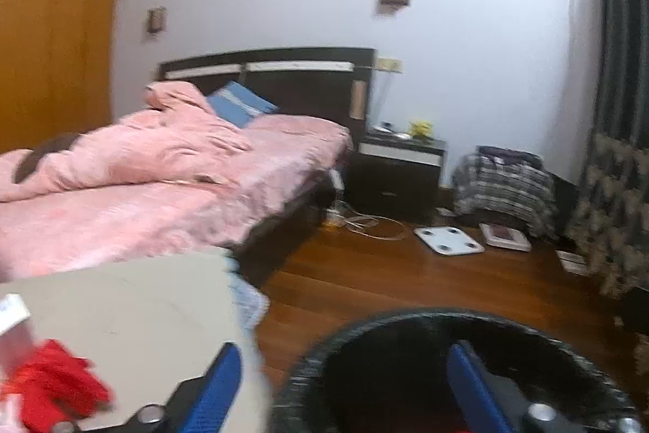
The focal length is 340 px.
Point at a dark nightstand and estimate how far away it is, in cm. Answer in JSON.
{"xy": [392, 178], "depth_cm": 187.2}
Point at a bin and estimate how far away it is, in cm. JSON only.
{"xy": [373, 380], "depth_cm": 34.9}
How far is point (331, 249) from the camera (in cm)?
159.6
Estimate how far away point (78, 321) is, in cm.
31.9
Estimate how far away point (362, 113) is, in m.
2.05
